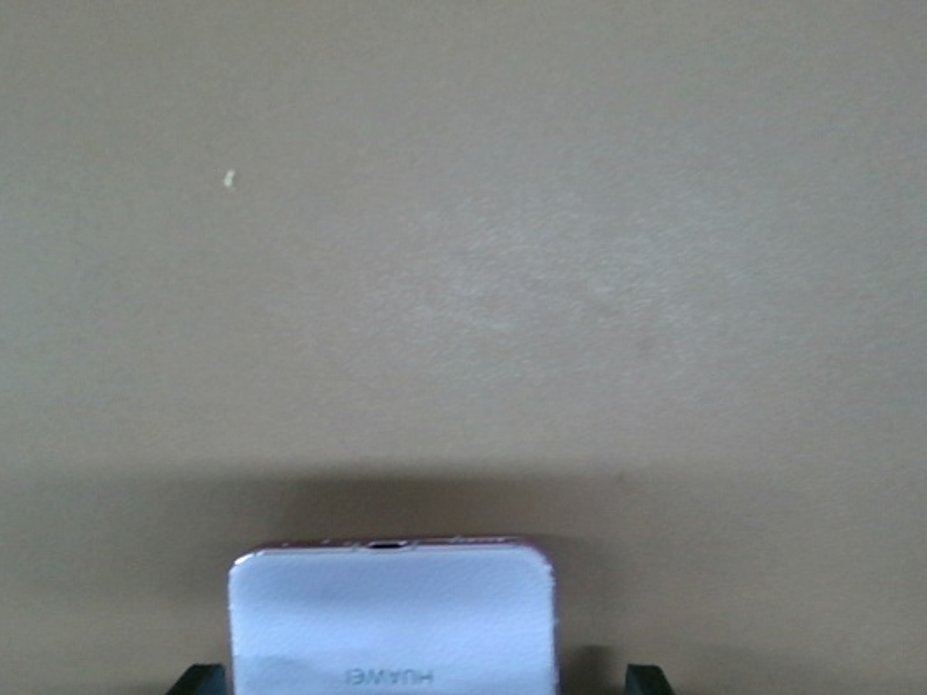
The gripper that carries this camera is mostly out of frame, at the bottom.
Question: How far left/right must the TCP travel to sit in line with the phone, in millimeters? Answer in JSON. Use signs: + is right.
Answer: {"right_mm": -6}

